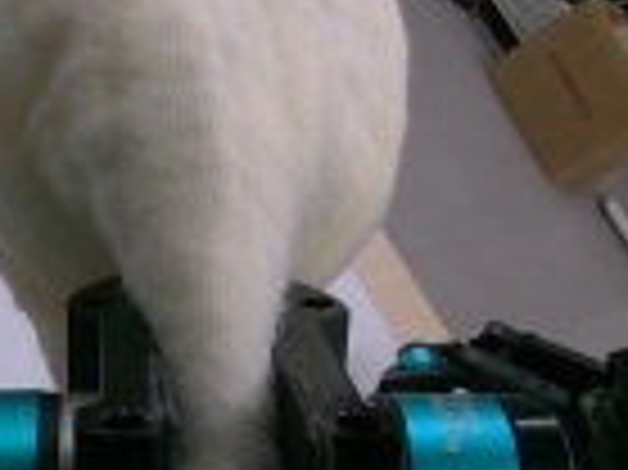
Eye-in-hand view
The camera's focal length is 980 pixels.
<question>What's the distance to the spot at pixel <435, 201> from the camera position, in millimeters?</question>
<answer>2489 millimeters</answer>
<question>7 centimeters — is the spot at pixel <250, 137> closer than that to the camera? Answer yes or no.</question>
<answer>No</answer>
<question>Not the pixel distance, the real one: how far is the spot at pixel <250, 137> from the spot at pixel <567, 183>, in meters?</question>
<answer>3.232 meters</answer>
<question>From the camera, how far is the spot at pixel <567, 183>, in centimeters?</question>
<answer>324.1 centimeters</answer>
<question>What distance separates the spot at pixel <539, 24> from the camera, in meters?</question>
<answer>3.521 meters</answer>
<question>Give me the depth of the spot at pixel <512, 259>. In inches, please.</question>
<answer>104.6 inches</answer>
